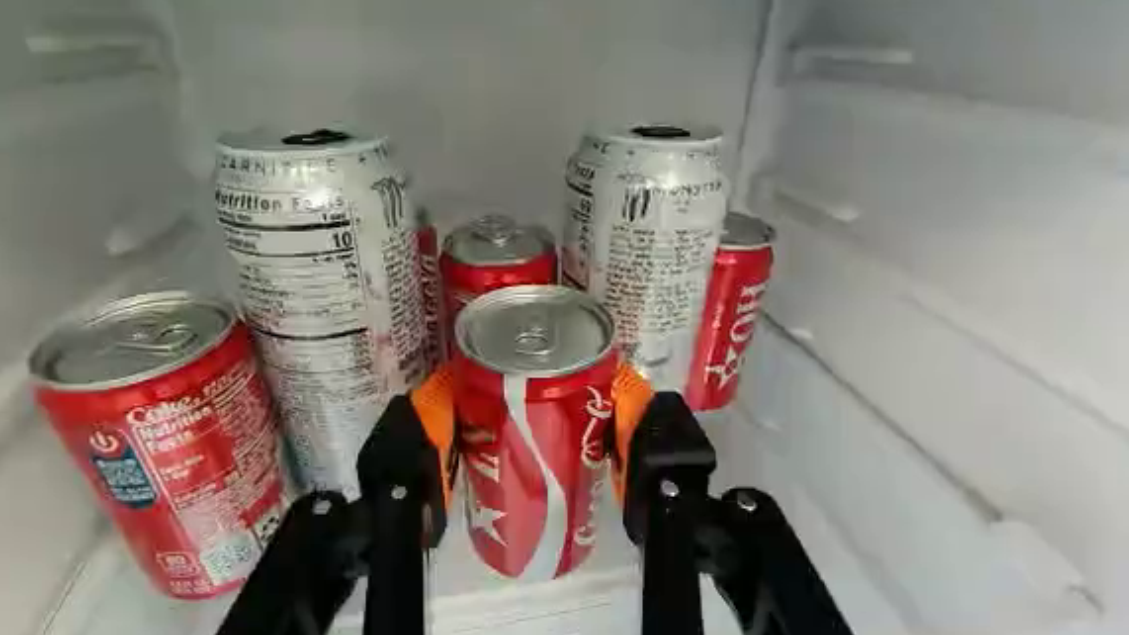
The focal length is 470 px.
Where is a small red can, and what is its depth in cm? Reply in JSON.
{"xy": [746, 244], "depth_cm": 22.2}
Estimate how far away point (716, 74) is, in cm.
31.5
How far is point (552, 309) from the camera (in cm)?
16.2
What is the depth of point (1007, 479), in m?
0.205
